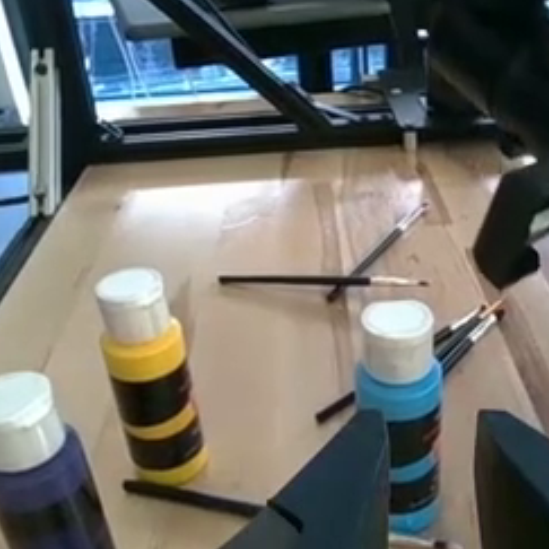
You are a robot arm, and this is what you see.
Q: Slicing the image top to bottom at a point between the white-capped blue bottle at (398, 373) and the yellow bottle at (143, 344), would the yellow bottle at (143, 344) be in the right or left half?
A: left
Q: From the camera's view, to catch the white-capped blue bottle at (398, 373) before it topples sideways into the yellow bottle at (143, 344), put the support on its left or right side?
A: left
